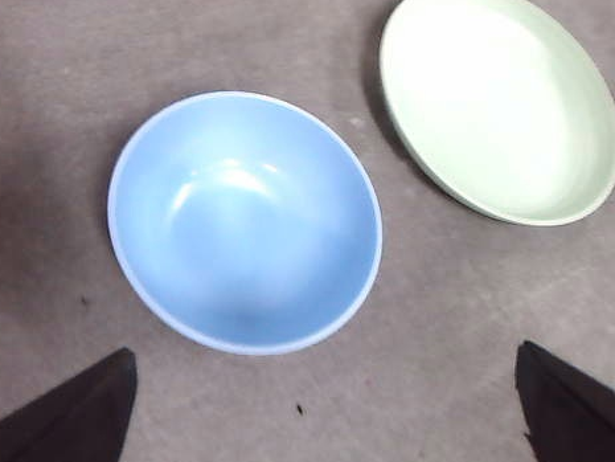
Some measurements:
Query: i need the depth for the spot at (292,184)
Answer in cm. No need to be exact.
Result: 35
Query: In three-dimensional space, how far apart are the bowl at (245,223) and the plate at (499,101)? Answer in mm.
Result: 231
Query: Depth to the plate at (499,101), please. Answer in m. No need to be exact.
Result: 0.45
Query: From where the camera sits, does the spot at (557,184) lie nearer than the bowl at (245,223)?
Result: No
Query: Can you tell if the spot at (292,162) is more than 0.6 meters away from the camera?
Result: No
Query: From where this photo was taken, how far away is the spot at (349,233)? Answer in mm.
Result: 332
